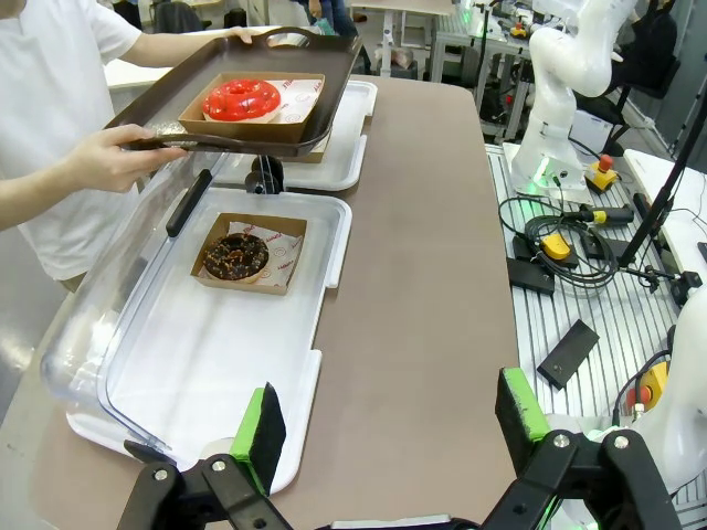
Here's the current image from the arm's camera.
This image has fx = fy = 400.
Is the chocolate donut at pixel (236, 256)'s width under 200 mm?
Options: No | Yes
Yes

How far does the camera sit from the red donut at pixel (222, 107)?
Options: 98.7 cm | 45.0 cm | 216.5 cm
45.0 cm

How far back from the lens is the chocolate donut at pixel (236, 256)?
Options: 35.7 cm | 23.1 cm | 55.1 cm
55.1 cm

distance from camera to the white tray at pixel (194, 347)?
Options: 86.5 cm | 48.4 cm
48.4 cm

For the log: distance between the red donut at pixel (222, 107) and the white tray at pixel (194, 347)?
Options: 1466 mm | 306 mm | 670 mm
306 mm

